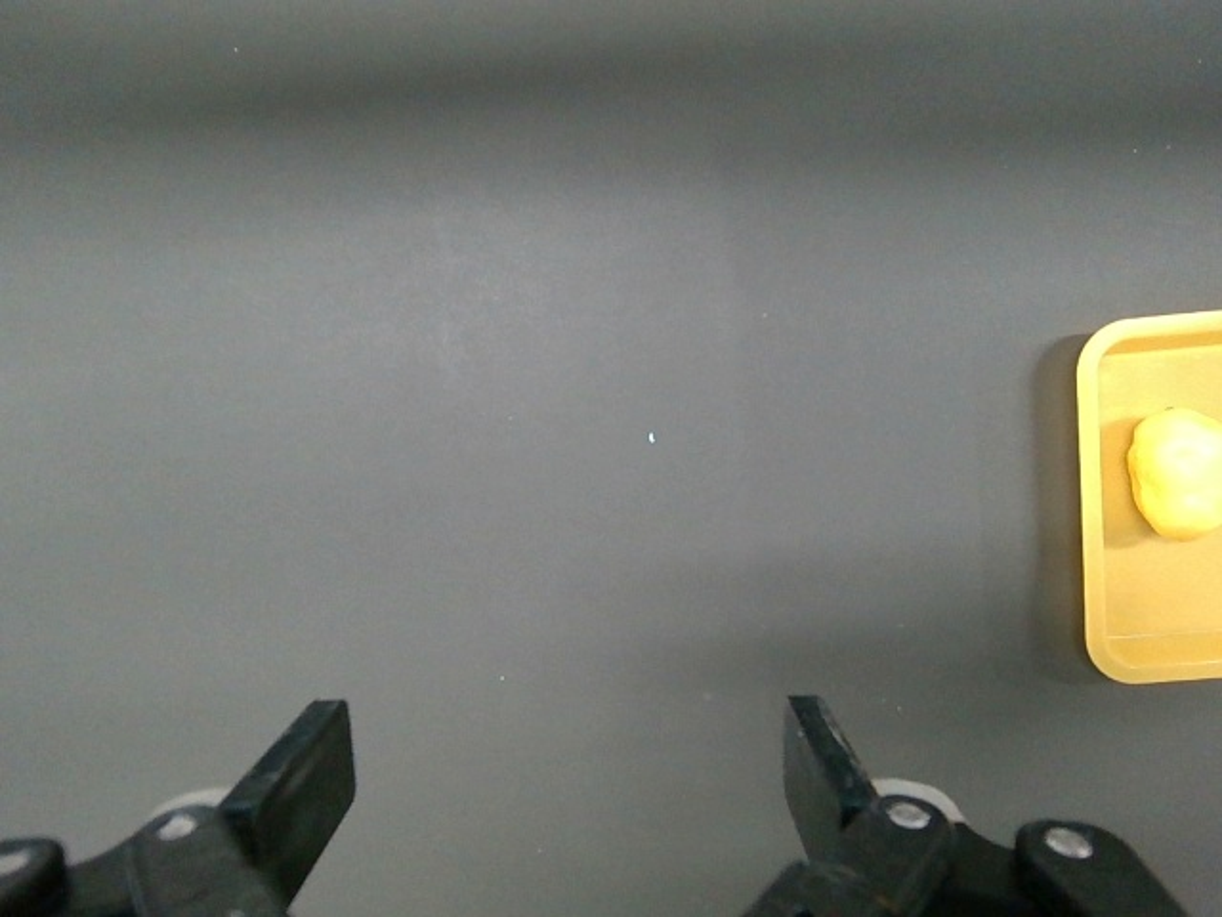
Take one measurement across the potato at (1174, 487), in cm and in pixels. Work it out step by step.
Actual size: about 9.1 cm
Edge pixels: (1174, 407), (1174, 537)
Size in pixels = 537 - 407 = 130 px
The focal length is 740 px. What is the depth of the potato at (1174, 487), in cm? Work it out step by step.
Depth = focal length * actual size / size in pixels = 740 * 9.1 / 130 = 51.8 cm
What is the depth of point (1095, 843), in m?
0.095
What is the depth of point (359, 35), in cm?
53.7
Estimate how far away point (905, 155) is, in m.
0.533
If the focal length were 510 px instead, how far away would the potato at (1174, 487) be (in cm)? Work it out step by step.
Depth = focal length * actual size / size in pixels = 510 * 9.1 / 130 = 35.7 cm
